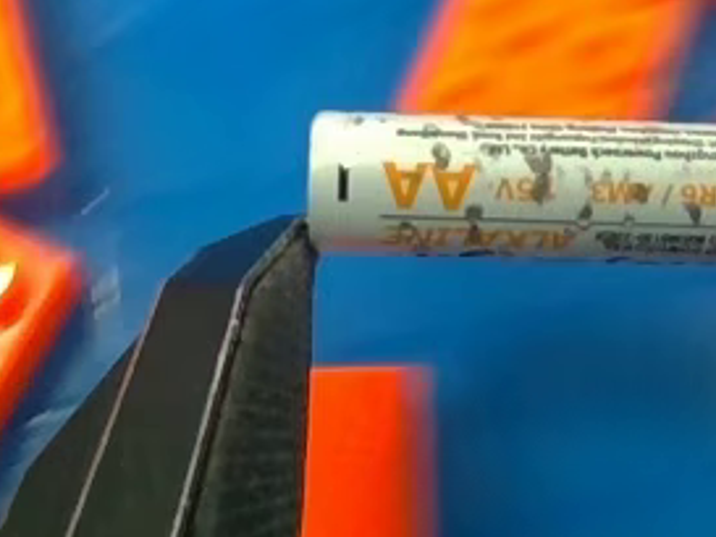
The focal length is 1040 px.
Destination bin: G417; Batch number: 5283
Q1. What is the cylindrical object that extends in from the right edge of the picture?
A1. An AA alkaline battery

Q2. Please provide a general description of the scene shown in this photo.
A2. A white AA alkaline battery with orange lettering and dark scuff marks extends in from the right, and the tip of a dark gripper finger is at its left end. Behind them, several blurred orange-red objects rest on a blue surface.

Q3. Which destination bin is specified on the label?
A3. G417

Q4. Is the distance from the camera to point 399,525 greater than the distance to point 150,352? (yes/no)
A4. yes

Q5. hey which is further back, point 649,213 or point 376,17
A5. point 376,17

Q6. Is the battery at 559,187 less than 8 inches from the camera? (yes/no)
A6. yes

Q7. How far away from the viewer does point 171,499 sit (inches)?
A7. 2.6 inches

